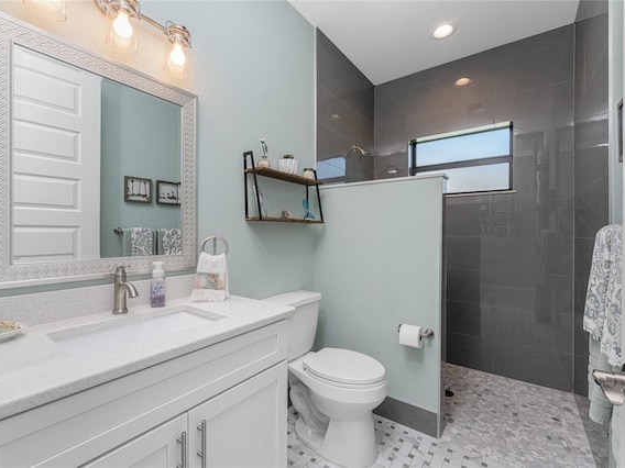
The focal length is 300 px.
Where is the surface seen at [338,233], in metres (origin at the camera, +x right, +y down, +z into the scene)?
(0.18, -0.01, 2.07)

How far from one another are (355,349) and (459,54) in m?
2.59

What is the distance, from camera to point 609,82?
4.69 ft

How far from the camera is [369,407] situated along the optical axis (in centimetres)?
143

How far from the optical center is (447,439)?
5.43 ft

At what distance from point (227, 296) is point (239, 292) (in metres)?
0.30

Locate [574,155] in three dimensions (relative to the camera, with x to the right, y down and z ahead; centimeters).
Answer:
(191, -57, 211)

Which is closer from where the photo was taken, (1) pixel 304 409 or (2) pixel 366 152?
(1) pixel 304 409

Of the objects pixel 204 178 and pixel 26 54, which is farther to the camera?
pixel 204 178

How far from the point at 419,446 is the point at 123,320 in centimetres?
163

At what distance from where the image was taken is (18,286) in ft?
3.12

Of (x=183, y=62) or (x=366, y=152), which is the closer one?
(x=183, y=62)

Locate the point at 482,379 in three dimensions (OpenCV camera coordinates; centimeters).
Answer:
(137, 117, 235)

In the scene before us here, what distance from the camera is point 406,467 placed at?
1.46 metres

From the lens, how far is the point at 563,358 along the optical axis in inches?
84.5

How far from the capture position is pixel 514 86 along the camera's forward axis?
237 centimetres

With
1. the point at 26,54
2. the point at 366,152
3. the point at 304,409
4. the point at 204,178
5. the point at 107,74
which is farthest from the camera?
the point at 366,152

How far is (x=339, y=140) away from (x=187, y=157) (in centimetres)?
141

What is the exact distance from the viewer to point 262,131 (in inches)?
70.6

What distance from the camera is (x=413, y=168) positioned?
2.93m

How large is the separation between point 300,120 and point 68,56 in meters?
1.31

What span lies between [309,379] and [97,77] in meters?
1.62

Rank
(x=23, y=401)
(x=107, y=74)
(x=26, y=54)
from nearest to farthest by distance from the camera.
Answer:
(x=23, y=401) < (x=26, y=54) < (x=107, y=74)
